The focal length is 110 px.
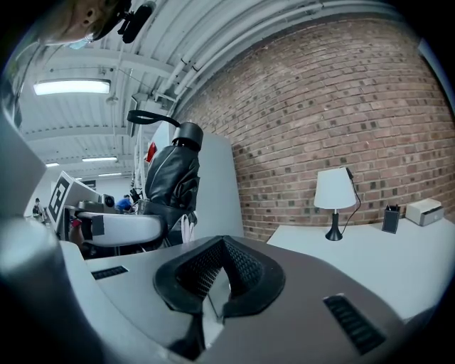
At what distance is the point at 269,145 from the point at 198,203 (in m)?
0.65

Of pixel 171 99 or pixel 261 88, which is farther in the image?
pixel 171 99

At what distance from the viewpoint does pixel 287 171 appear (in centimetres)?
68.8

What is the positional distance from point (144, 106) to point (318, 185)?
2448mm

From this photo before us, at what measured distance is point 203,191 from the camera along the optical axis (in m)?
0.62

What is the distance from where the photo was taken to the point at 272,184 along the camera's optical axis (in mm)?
769

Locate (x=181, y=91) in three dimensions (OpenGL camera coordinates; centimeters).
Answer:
(-62.2, 127.0, -117.3)

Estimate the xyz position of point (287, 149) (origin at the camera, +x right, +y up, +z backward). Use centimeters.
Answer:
(42.5, 22.9, -67.1)

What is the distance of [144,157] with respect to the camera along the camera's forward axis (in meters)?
0.83

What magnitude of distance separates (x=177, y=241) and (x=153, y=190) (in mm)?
65

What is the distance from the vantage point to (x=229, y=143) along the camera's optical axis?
0.89m

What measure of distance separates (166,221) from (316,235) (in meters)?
0.75

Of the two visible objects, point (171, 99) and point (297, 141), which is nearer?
point (297, 141)

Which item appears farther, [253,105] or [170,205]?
[253,105]

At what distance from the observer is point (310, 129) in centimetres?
54.8

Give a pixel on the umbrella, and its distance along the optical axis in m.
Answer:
(172, 177), 0.112 m

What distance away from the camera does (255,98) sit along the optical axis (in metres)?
0.76

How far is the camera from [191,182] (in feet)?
0.41
